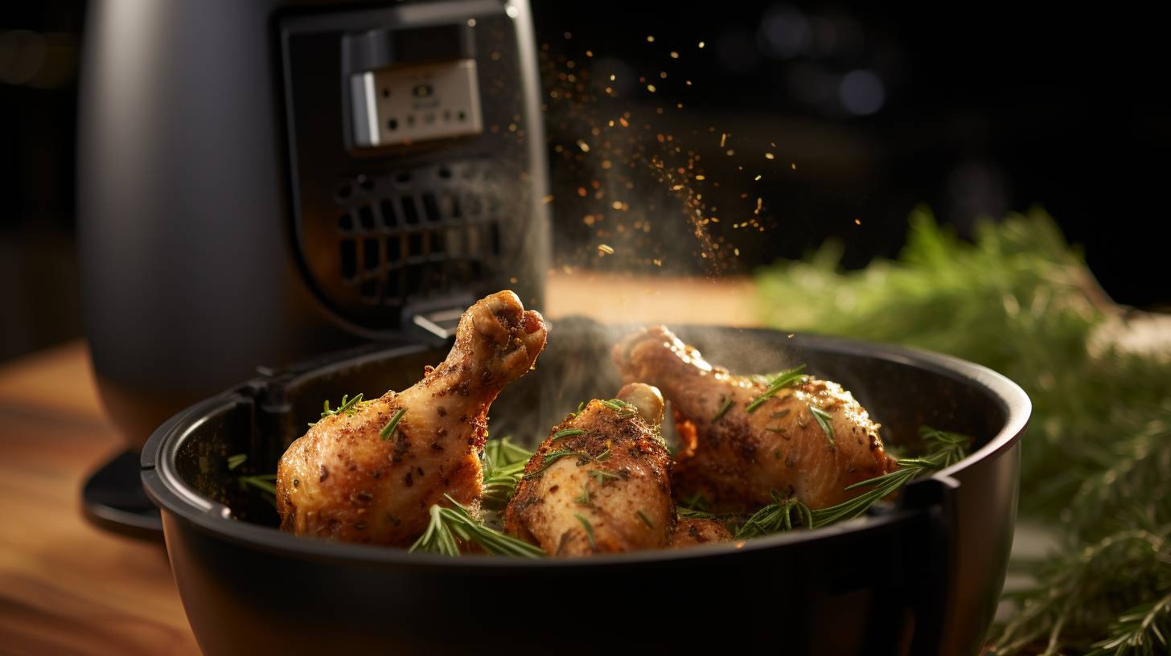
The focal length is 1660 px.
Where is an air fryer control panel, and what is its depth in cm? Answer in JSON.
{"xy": [416, 103], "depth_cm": 74.4}
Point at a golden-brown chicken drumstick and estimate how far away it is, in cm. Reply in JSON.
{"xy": [757, 438], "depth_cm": 61.8}
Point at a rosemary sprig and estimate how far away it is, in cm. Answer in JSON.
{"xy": [863, 502], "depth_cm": 59.8}
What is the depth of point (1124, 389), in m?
0.883
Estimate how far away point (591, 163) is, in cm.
73.9
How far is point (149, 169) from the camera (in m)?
0.739
